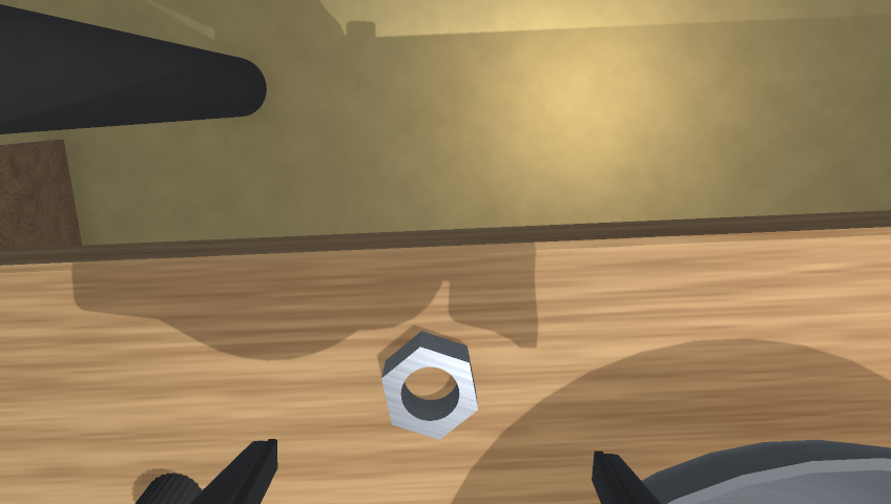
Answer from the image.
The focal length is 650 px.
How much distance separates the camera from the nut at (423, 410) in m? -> approx. 0.196 m
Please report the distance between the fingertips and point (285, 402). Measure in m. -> approx. 0.077 m
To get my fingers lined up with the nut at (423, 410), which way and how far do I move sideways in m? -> 0.004 m to the left
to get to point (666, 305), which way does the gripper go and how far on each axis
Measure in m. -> 0.069 m to the right, 0.018 m up, 0.059 m forward
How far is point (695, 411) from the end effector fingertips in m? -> approx. 0.102 m
